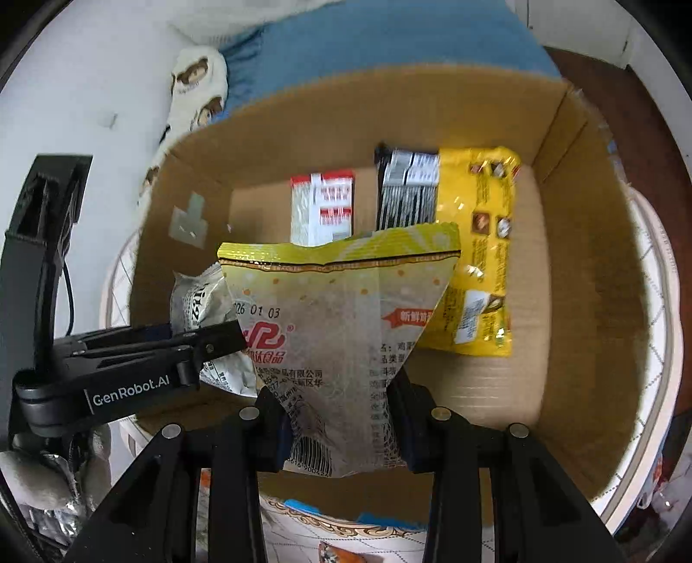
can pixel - no can in view
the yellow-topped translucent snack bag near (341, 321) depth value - 0.087 m
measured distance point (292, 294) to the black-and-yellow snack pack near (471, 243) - 0.124 m
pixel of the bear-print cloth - (194, 85)
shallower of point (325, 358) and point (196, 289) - point (325, 358)
